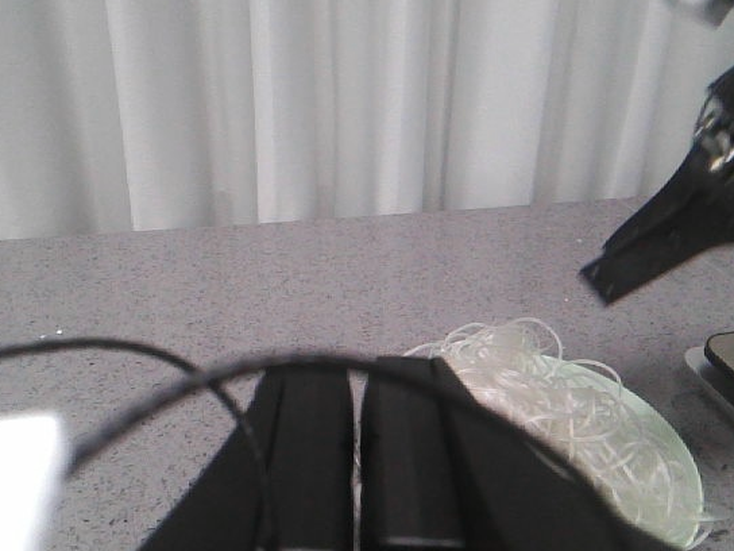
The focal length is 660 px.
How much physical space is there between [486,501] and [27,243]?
0.668 m

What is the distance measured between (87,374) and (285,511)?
17.04 inches

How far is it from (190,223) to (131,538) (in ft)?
1.308

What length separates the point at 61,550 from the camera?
1.114 ft

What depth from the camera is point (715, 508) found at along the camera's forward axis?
0.366 meters

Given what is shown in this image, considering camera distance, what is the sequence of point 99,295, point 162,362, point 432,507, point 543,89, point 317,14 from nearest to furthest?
point 432,507, point 162,362, point 99,295, point 317,14, point 543,89

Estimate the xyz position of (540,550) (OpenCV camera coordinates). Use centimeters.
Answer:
(1.7, 2.7, 6.7)

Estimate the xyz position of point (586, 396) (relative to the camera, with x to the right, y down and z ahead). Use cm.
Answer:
(11.1, 6.1, 34.1)

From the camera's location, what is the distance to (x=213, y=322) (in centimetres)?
52.4

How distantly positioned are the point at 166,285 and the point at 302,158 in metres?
0.199

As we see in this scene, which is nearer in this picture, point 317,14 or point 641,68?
point 317,14

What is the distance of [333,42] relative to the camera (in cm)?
64.3

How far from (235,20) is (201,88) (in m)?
0.075

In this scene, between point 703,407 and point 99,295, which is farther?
point 99,295

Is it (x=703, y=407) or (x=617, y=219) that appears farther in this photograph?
(x=617, y=219)

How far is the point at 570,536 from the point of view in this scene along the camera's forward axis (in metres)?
0.069

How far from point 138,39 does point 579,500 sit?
60.7 cm

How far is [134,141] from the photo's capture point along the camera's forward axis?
629mm

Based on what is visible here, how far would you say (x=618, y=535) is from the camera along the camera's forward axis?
6.9 centimetres

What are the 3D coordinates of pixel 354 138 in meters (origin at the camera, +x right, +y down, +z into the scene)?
(-0.014, -0.145, 0.694)

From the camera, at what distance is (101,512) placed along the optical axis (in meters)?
0.360

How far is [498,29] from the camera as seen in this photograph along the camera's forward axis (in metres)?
0.648

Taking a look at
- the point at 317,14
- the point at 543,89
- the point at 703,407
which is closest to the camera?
the point at 703,407
